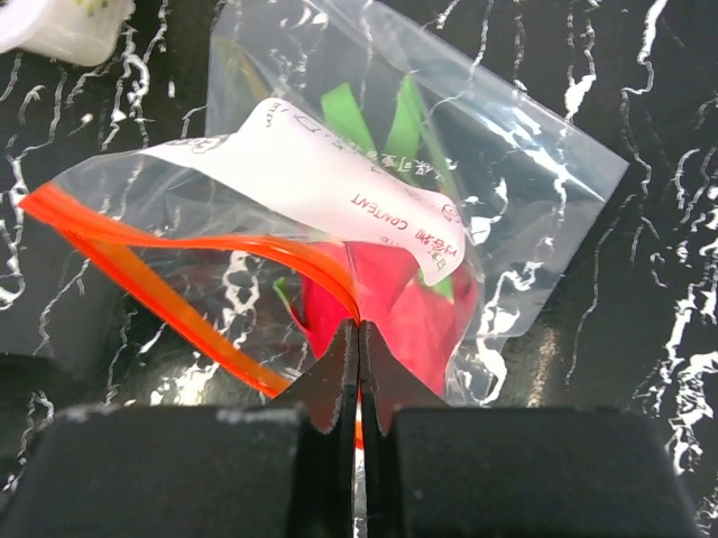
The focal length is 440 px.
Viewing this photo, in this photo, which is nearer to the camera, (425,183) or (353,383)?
(353,383)

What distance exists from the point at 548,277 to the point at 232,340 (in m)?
0.210

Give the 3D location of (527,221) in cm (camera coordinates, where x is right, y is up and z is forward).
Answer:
(10.7, 3.4, 28.6)

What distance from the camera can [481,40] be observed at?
0.934 feet

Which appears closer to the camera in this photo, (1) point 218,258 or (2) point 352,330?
(2) point 352,330

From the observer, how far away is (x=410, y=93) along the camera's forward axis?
28.5cm

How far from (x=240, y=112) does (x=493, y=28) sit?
174 mm

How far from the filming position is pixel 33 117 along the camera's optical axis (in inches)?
11.33

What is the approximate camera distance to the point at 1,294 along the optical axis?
289mm

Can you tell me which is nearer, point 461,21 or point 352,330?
point 352,330

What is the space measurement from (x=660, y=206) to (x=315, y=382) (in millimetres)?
289

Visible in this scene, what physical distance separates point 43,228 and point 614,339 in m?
0.385

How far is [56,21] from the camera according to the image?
214 millimetres

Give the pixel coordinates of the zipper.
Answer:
(171, 242)

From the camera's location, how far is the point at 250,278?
0.288m

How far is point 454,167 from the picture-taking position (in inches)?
11.25

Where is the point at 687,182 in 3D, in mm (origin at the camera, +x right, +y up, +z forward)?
(212, 60, 284)

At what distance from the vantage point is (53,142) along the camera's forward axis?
0.288m
